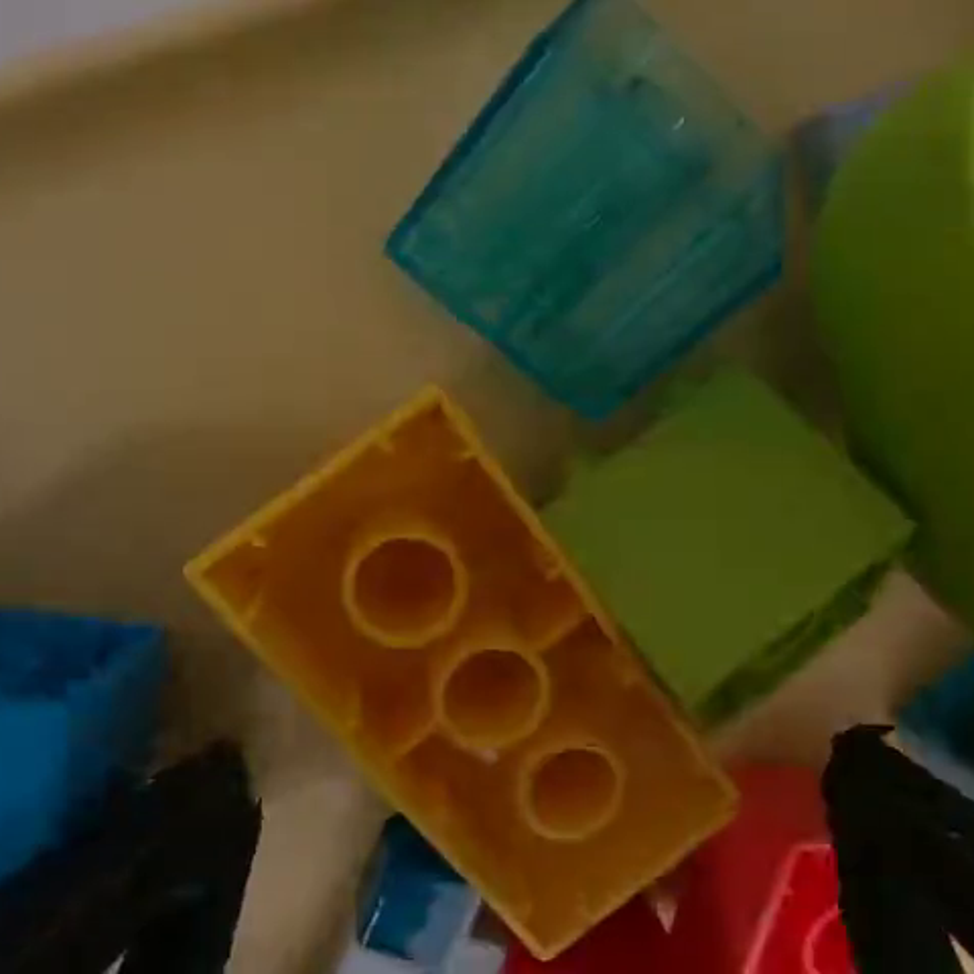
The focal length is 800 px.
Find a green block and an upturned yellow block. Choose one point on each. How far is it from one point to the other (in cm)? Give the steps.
Green block: pixel (735, 538), depth ≈ 9.2 cm
Upturned yellow block: pixel (451, 699), depth ≈ 9.2 cm
Offset across the image ≈ 3.8 cm
Depth offset = 9.2 - 9.2 = 0.0 cm
Total distance = sqrt(offset across the image^2 + depth offset^2) = sqrt(3.8^2 + 0.0^2) = 3.8 cm
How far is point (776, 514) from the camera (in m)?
0.092
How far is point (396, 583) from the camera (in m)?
0.092
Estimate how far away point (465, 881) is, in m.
0.103
